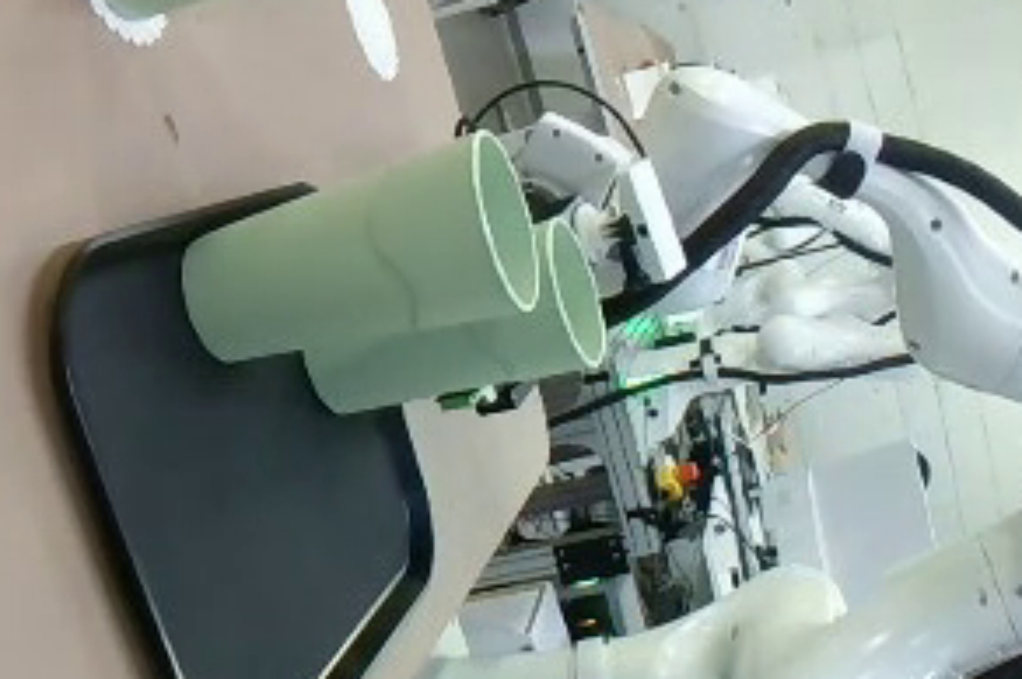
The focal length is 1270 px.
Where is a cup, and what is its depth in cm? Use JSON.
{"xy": [418, 246], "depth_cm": 55.0}
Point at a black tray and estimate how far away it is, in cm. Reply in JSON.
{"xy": [260, 516], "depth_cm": 63.0}
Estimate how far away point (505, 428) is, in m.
1.078
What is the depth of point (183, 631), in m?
0.542
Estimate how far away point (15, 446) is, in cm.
45.8
